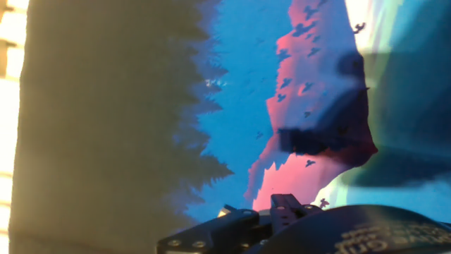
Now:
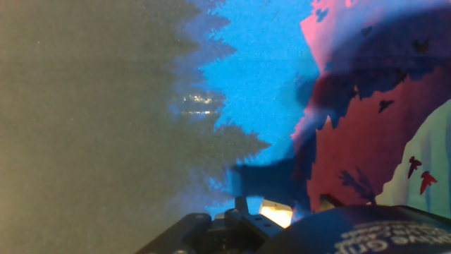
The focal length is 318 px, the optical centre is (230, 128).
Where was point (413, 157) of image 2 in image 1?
[324, 199]
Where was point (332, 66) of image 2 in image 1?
[281, 131]
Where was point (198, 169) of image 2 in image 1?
[185, 179]
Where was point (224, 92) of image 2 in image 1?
[210, 134]
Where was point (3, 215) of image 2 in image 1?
[56, 184]
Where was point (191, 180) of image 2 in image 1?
[179, 185]
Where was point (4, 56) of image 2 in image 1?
[72, 83]
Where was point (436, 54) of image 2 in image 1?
[350, 137]
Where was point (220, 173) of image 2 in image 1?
[199, 184]
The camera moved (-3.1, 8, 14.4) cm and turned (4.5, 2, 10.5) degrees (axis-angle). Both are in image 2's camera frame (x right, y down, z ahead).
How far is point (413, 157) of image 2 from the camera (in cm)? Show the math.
In image 1: (324, 199)
Lens distortion: small
With the camera's turn undone = (324, 199) rotated by (-4.5, -2, -10.5) degrees = (327, 207)
Parallax in x = 327 - 413 = -86 px
Pixels from centre = 327 - 230 = 97 px
Depth = (focal length · move right - pixels from centre · move ahead) / parallax = (318 · (-3.1) - 97 · 14.4) / (-86) = (-985.8 - 1396.8) / (-86) = -2382.6 / (-86) = 27.7 cm
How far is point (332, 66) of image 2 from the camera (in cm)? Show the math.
In image 1: (281, 131)
Lens distortion: small
With the camera's turn undone = (281, 131) rotated by (-4.5, -2, -10.5) degrees = (272, 148)
Parallax in y = 148 - 66 = 82 px
Pixels from centre = 148 - 128 = 20 px
Depth = (focal length · move down - pixels from centre · move ahead) / parallax = (318 · 8 - 20 · 14.4) / 82 = (2544 - 288) / 82 = 2256 / 82 = 27.5 cm
